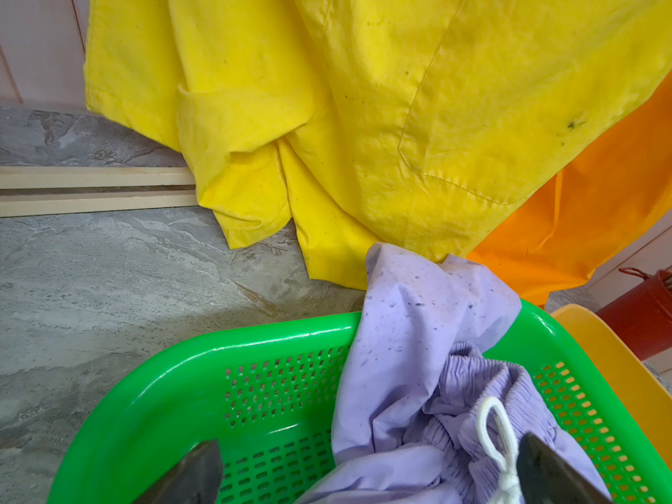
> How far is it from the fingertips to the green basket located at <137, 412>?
120 millimeters.
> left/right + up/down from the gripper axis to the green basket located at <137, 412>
Left 109 millimeters / down 31 millimeters.
